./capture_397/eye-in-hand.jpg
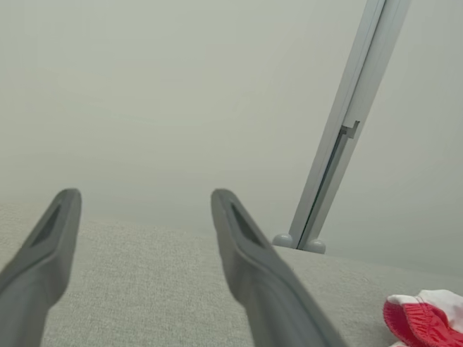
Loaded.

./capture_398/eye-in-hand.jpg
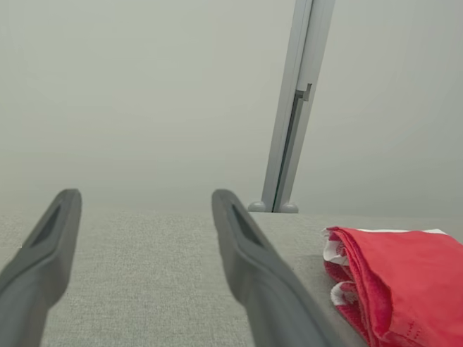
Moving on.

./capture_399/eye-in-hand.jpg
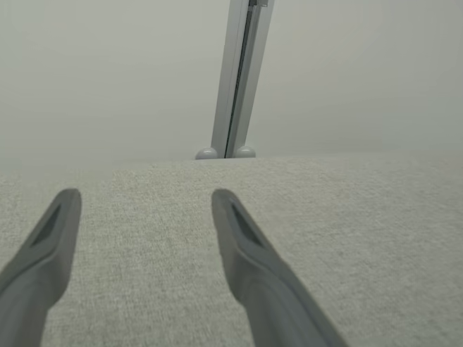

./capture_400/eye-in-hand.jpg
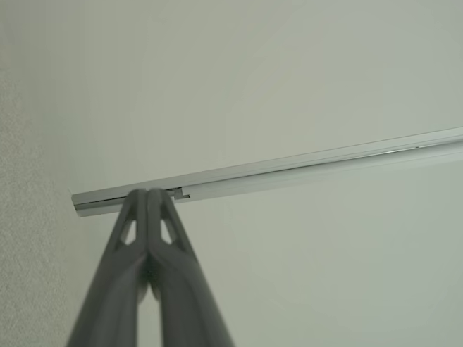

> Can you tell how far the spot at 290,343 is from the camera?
It's 89.1 centimeters away.
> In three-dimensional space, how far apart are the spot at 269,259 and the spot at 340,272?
16.0 centimeters
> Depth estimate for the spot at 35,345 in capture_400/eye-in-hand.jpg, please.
About 25.1 centimeters from the camera.
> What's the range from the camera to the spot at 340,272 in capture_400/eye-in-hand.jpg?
Roughly 82.6 centimeters from the viewpoint.
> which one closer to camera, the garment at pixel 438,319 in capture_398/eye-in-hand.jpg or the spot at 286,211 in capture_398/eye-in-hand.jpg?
The garment at pixel 438,319 in capture_398/eye-in-hand.jpg is closer.
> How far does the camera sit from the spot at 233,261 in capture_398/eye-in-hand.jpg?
It's 8.4 centimeters away.
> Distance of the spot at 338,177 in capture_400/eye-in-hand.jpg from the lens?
That's 74.2 centimeters.
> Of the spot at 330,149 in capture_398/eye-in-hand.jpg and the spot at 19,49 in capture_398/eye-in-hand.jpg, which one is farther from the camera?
The spot at 330,149 in capture_398/eye-in-hand.jpg lies farther out.
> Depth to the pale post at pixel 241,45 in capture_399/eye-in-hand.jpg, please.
Looks like 56.0 centimeters.
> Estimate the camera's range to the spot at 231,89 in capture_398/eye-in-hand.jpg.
Its depth is about 70.7 centimeters.
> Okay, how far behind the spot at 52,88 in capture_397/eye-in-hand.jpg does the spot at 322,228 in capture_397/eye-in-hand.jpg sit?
The spot at 322,228 in capture_397/eye-in-hand.jpg is 17.0 centimeters farther back.
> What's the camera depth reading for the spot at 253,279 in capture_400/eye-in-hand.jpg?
About 81.0 centimeters from the camera.
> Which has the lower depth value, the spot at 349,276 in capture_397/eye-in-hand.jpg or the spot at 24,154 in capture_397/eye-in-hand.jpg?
That would be the spot at 349,276 in capture_397/eye-in-hand.jpg.
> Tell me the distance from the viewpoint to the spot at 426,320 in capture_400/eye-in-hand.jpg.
I'd say 91.0 centimeters.
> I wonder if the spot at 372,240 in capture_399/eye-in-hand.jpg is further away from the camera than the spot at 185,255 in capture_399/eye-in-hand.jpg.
Yep
